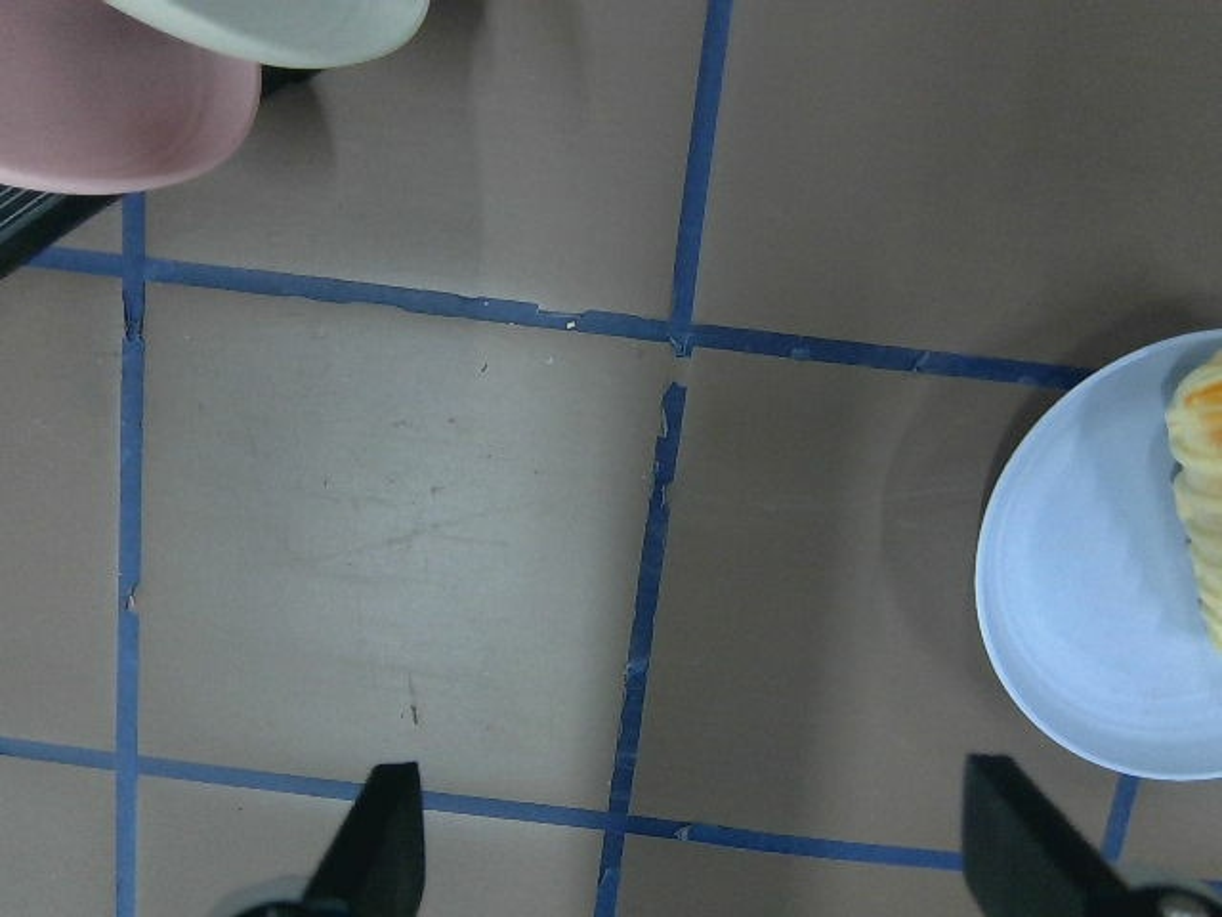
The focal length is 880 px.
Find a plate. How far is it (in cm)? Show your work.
Location: (1096, 640)
Edges: (1098, 371), (1098, 763)
Size in pixels = 763 − 371 = 392 px
Real size ≈ 17.8 cm
Distance = focal length × real size ÷ size in pixels = 880 × 17.8 ÷ 392 = 40.0 cm
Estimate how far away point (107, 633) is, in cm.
42.0
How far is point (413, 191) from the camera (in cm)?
37.6
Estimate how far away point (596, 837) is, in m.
0.437
